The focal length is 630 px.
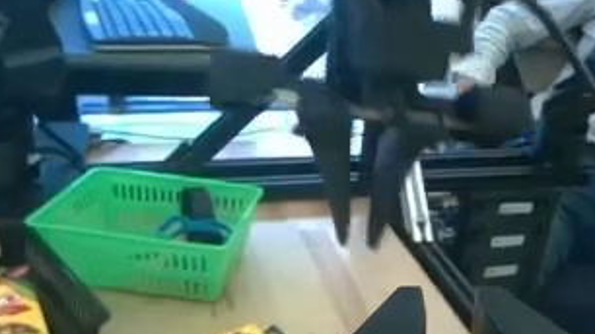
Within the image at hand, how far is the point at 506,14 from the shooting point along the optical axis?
46.73 inches

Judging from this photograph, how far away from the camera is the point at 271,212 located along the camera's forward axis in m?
0.647

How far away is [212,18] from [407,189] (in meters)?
0.606

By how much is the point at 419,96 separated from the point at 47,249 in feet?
0.912

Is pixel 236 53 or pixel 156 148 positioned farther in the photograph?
pixel 156 148

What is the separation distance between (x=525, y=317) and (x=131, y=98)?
0.920m

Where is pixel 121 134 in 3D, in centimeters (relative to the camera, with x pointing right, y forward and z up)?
(-20.1, 77.1, 3.6)

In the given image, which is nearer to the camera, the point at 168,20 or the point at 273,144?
the point at 273,144

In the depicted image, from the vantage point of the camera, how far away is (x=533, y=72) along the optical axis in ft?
3.997

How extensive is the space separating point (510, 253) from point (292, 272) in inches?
13.35

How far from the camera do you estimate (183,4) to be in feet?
3.850

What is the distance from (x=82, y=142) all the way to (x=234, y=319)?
342 millimetres

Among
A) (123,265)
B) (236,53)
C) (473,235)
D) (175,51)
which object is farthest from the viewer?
(175,51)

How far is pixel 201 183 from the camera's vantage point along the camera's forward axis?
0.567m

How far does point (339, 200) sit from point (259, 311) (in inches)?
6.33

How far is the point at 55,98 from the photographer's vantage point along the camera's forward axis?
0.591m

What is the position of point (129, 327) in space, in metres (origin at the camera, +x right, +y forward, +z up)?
(-0.119, 0.465, -0.116)

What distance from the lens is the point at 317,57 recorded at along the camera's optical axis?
2.069 ft

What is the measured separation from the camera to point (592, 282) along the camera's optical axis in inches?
39.00

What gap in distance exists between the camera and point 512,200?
2.375 ft

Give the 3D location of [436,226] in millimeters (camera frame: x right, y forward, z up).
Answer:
(163, 721, -69)

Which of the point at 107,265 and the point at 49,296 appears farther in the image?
the point at 107,265

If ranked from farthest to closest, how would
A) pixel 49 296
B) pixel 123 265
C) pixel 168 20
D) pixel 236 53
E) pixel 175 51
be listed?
pixel 168 20 > pixel 175 51 > pixel 123 265 > pixel 49 296 > pixel 236 53
